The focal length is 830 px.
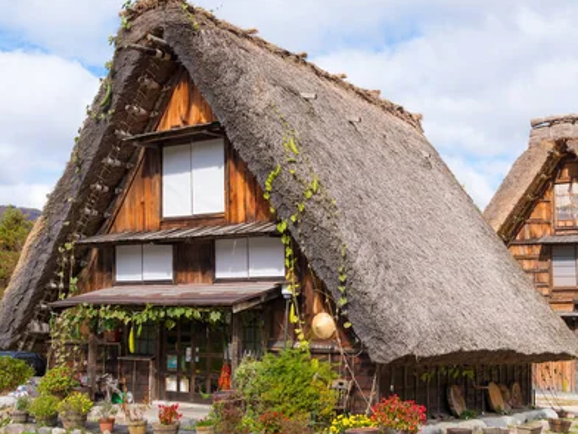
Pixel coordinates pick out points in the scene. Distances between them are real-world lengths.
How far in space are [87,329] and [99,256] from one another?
1.80 metres

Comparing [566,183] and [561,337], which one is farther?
[566,183]

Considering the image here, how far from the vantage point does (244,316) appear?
1592 centimetres

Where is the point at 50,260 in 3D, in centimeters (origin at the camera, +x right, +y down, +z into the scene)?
(-506, 92, 1766)

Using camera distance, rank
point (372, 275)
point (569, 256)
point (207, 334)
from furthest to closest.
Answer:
point (569, 256), point (207, 334), point (372, 275)

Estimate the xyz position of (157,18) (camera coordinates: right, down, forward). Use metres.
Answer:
(-2.60, -3.90, 16.40)

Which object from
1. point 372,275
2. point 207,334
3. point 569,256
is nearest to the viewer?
point 372,275

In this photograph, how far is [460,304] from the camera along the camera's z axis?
15.5 metres

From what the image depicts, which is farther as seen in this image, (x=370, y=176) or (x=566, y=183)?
(x=566, y=183)

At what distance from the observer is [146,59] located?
17.0 meters

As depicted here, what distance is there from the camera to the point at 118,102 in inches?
673

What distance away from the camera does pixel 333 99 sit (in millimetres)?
20012

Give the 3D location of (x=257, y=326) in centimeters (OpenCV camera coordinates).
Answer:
(-60, 208, 1582)

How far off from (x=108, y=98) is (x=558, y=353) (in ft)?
35.9

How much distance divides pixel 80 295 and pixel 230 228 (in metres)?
3.74

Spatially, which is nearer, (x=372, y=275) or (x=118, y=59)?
(x=372, y=275)

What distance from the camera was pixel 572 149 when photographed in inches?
989

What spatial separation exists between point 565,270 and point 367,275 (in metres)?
14.5

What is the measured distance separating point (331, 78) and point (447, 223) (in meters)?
5.01

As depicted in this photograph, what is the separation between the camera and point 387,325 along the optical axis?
13.0 meters

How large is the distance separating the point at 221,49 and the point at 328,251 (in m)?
4.69

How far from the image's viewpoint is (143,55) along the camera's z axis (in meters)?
16.9

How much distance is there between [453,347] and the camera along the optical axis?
14.0 metres
